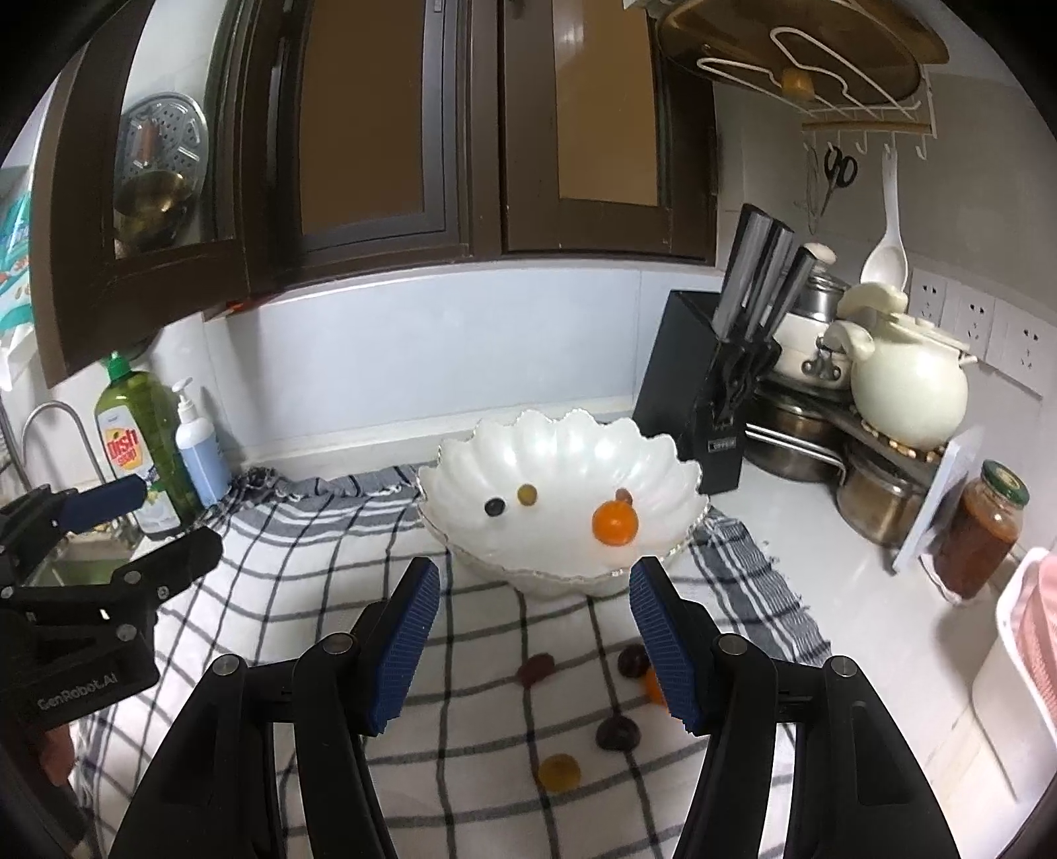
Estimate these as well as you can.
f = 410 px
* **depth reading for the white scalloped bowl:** 44 centimeters
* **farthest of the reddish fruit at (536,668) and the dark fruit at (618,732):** the reddish fruit
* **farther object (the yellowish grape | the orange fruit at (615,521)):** the orange fruit
